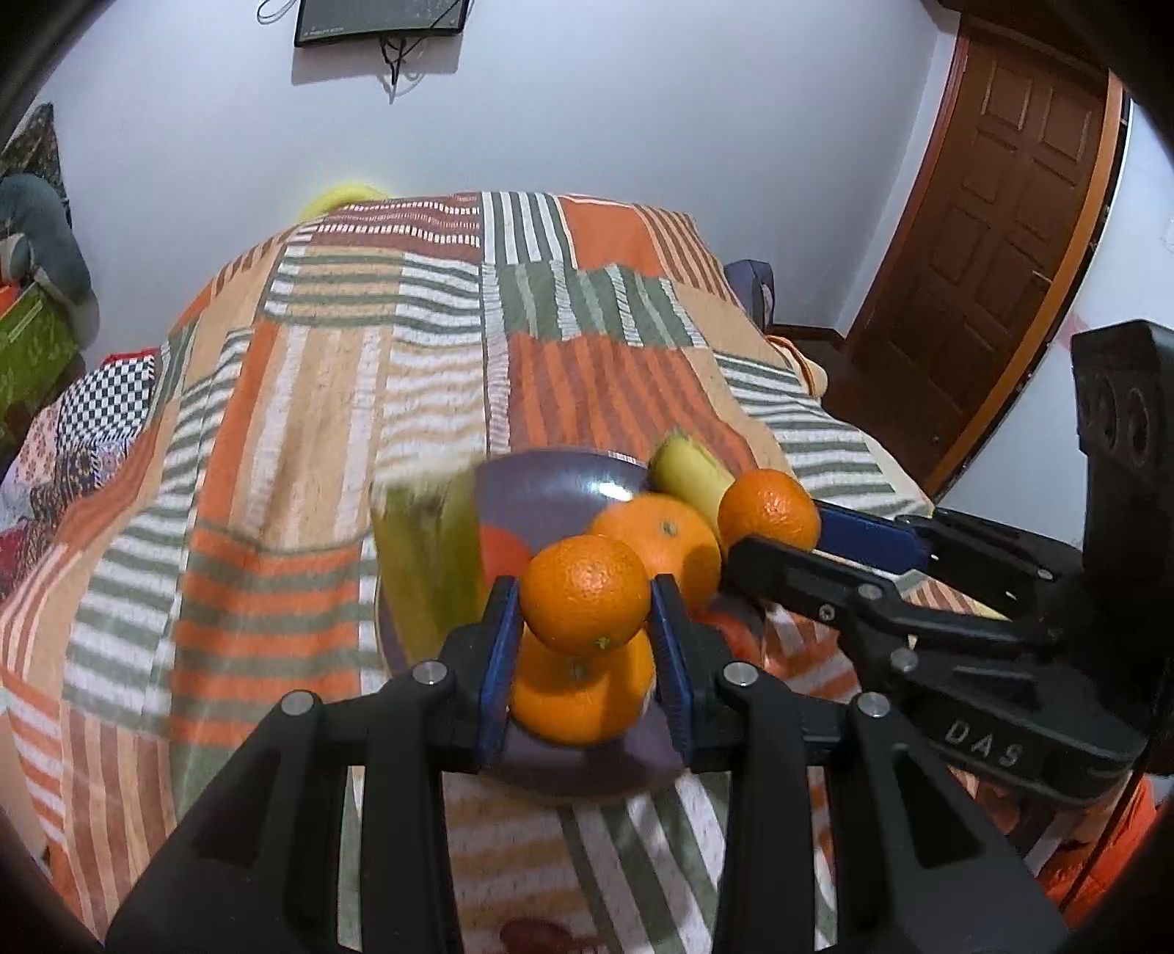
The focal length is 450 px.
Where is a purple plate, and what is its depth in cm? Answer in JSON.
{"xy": [540, 494], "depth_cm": 25.3}
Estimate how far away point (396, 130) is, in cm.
79.4
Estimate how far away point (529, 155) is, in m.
0.98
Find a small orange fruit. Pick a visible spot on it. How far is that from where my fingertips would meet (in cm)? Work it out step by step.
Where the fingertips would meet: at (587, 591), depth ≈ 13.1 cm
Small orange fruit: at (585, 594), depth ≈ 10.2 cm
Ahead = object depth − fingertip depth = 10.2 − 13.1 = -2.9 cm
Right of the fingertips ≈ 0.0 cm
Down from the fingertips ≈ -0.7 cm
Total distance = √(ahead² + right² + down²) = √((-2.9)² + 0.0² + (-0.7)²) = 3.0 cm
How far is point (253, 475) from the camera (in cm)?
20.9
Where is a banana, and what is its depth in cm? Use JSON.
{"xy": [682, 468], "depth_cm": 23.5}
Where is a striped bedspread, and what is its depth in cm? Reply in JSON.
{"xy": [210, 584], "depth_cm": 16.2}
